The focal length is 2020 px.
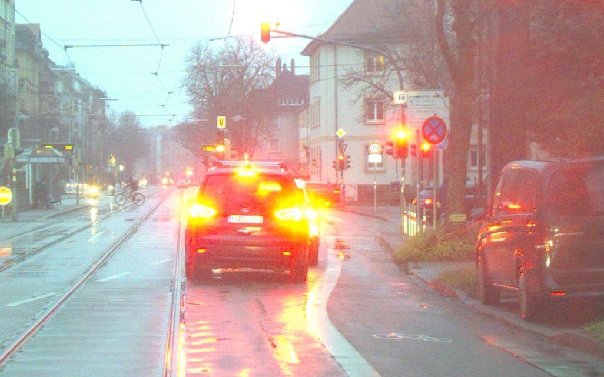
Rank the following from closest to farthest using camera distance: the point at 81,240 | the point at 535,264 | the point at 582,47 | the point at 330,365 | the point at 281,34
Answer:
1. the point at 330,365
2. the point at 535,264
3. the point at 582,47
4. the point at 281,34
5. the point at 81,240

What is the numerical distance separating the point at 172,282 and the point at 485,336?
373 inches

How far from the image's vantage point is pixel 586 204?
22492 mm

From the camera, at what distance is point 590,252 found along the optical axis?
884 inches

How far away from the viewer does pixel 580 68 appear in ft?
155

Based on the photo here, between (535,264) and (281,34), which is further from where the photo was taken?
(281,34)

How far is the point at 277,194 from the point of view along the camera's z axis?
3010 cm

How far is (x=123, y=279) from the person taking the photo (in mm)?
30520

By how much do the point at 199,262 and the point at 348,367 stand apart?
13.6 meters

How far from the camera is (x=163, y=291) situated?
27472 mm

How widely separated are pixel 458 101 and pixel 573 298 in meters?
26.1

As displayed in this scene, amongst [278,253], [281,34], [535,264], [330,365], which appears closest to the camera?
[330,365]

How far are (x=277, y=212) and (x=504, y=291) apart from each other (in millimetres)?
4842

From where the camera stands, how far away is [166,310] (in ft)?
77.5

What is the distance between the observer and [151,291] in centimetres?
2739

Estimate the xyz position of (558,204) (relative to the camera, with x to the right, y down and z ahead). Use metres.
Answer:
(2.85, 0.18, 22.58)

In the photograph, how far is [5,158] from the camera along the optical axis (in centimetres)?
7181

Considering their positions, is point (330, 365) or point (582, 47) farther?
point (582, 47)

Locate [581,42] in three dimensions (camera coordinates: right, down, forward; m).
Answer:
(6.12, -3.19, 44.57)

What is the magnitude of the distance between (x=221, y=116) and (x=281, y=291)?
45.9 m

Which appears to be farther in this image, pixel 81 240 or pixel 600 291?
pixel 81 240

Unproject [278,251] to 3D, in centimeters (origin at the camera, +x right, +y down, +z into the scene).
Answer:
(-35, 92, 2994)

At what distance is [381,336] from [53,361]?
15.1 ft
